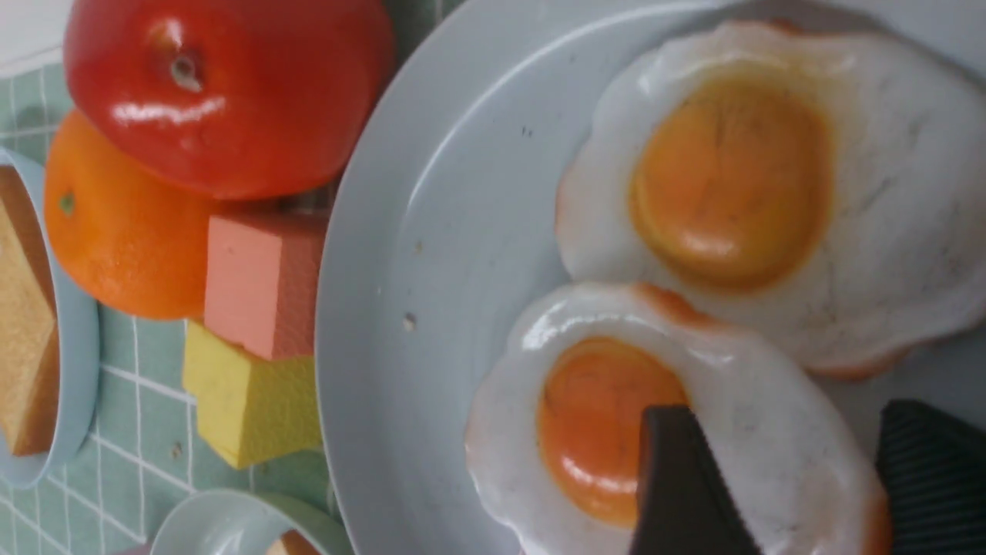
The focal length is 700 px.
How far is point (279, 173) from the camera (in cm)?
17.1
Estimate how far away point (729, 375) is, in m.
0.125
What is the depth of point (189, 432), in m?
0.301
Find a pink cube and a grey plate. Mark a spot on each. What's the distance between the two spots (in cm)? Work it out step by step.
Pink cube: at (265, 245), depth ≈ 19.0 cm
Grey plate: at (440, 247), depth ≈ 18.7 cm
Gap in the image plane ≈ 4.8 cm
Depth gap = 19.0 - 18.7 = 0.3 cm
Total distance = sqrt(gap in the image plane^2 + depth gap^2) = sqrt(4.8^2 + 0.3^2) = 4.8 cm
